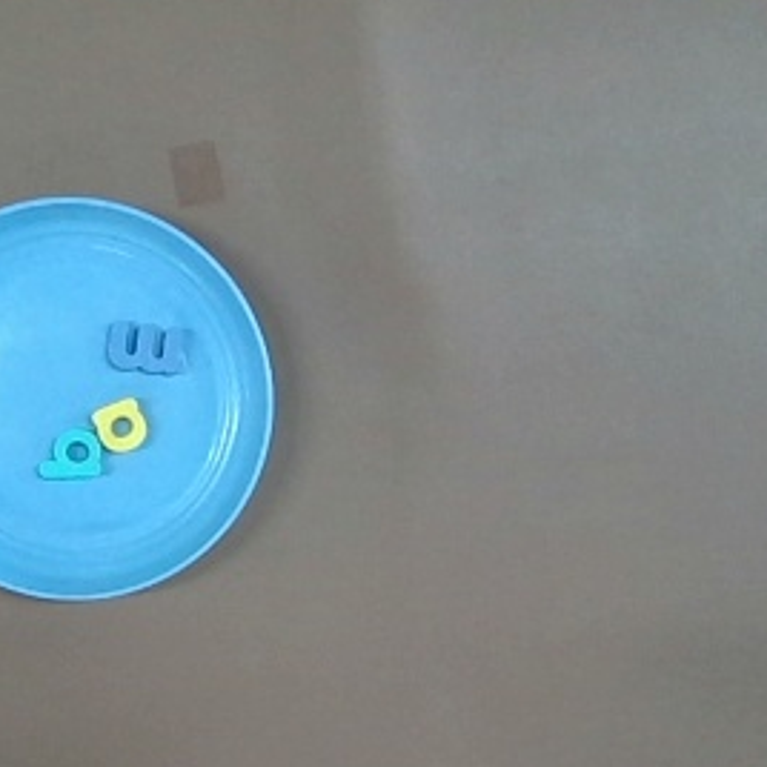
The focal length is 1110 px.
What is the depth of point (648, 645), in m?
0.59
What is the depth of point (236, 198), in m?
0.56
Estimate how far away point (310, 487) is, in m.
0.58
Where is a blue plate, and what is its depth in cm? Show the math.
Position in the image: (4, 364)
Opposite edges: (74, 198), (74, 599)
Apparent size = 599 − 198 = 401 px
Physical size ≈ 19.8 cm
Distance = focal length × physical size ÷ apparent size = 1110 × 19.8 ÷ 401 = 54.8 cm
